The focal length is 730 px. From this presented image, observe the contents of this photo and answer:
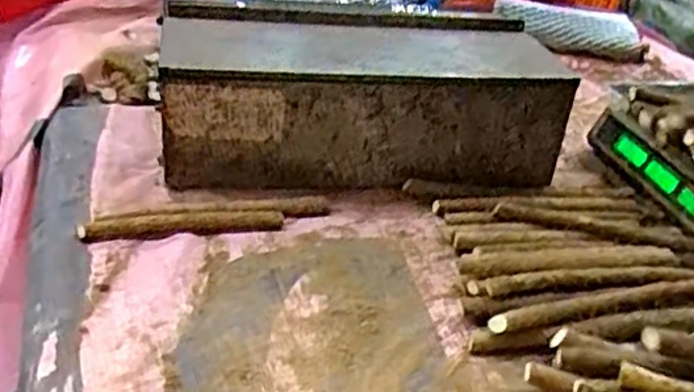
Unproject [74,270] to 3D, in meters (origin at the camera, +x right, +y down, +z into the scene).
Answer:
(-0.276, 0.075, 0.739)

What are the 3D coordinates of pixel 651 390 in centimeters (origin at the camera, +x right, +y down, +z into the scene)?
(25.8, 16.4, 61.8)

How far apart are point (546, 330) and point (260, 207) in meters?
0.35

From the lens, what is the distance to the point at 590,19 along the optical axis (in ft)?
4.38

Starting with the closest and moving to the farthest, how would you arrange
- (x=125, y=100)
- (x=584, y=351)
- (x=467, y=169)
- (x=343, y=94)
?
(x=584, y=351) < (x=343, y=94) < (x=467, y=169) < (x=125, y=100)

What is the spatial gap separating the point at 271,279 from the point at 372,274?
113 mm

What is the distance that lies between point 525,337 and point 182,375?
331 millimetres

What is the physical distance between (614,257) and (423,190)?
243 millimetres

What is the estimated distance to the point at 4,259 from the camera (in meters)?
0.87

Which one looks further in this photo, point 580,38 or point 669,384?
point 580,38

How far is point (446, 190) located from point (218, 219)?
294 millimetres

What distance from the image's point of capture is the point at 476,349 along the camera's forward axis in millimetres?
721

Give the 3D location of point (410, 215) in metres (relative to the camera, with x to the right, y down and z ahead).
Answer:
(0.079, 0.024, 0.903)

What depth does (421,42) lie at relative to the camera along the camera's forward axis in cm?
92.1

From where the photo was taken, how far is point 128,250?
0.79m

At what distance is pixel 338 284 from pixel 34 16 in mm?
845

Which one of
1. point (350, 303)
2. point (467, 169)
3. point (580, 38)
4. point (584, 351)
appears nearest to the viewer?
point (584, 351)

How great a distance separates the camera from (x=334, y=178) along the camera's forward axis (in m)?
0.93

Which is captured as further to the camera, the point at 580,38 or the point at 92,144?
the point at 580,38

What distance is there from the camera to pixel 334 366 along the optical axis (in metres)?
0.69

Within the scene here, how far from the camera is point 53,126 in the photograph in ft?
3.16

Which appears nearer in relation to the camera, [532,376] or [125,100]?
[532,376]

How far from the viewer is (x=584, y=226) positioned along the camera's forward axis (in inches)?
33.97
